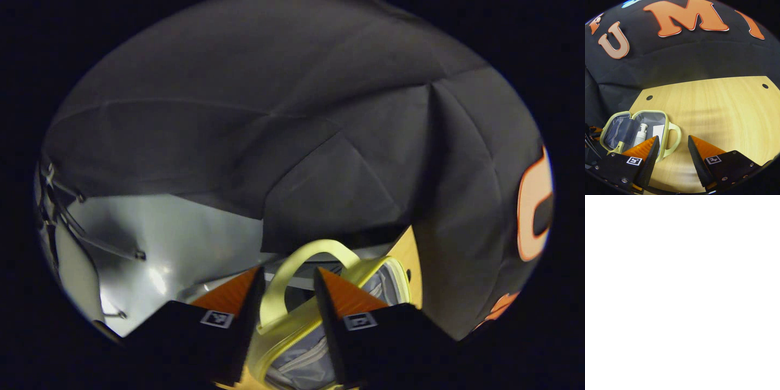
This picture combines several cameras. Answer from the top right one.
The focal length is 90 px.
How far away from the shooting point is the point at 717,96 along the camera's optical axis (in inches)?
18.08

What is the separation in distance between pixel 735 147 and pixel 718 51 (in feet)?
1.714

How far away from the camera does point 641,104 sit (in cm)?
56.5

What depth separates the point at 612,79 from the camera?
0.563 metres

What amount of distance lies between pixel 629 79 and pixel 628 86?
0.337 feet

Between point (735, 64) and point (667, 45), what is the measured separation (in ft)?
1.415

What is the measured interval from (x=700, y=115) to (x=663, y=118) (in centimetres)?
17.8

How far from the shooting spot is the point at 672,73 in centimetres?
55.6

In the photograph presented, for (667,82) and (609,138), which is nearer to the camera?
(609,138)

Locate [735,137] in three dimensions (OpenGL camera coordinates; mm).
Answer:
(221, -174, -267)

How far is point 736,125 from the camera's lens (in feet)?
0.998

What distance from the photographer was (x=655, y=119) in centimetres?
41.2

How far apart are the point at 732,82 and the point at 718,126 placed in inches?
14.61

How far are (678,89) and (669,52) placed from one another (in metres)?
0.286

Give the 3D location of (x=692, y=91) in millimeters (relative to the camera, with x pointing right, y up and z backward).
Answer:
(65, 45, -544)

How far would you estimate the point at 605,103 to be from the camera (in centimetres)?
60.5

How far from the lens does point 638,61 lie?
0.457m

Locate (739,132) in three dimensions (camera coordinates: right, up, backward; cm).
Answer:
(24.5, -15.8, -27.4)

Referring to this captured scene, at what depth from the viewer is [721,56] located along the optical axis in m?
0.417

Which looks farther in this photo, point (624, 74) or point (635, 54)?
point (624, 74)

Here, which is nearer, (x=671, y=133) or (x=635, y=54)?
(x=671, y=133)
